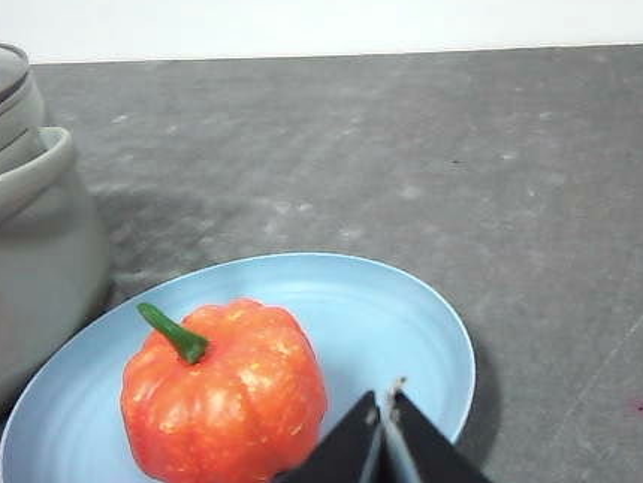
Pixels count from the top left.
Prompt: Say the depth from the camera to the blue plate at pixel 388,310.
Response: 34.4 cm

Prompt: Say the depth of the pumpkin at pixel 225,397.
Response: 24.4 cm

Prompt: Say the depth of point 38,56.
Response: 98.7 cm

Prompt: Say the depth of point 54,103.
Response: 80.6 cm

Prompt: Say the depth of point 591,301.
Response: 33.7 cm

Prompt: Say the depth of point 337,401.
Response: 30.4 cm

